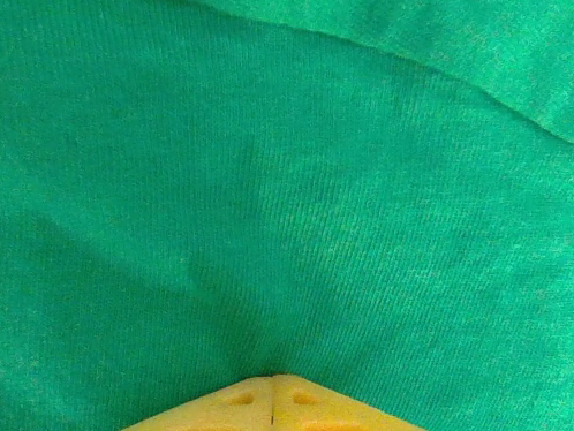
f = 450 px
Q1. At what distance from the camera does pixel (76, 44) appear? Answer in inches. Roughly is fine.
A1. 3 in

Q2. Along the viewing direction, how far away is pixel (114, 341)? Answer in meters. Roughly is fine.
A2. 0.08 m

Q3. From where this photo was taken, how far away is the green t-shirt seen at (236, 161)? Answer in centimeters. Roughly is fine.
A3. 8 cm

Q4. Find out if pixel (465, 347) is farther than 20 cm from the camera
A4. no

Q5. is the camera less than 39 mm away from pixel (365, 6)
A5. no

